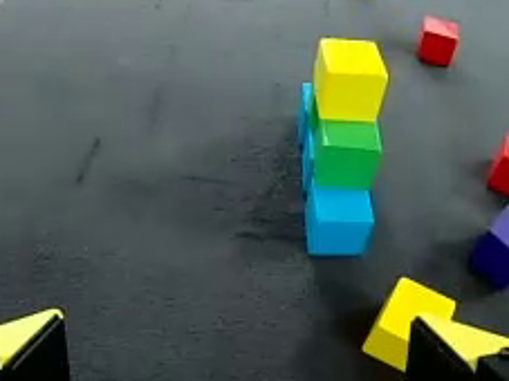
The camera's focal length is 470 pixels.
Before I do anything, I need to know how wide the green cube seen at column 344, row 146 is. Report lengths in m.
I'd say 0.032 m.
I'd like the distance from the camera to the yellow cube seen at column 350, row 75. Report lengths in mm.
Maybe 217 mm.
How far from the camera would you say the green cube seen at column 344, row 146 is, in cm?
Roughly 22.3 cm from the viewpoint.
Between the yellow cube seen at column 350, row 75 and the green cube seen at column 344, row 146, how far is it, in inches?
roughly 1.4 in
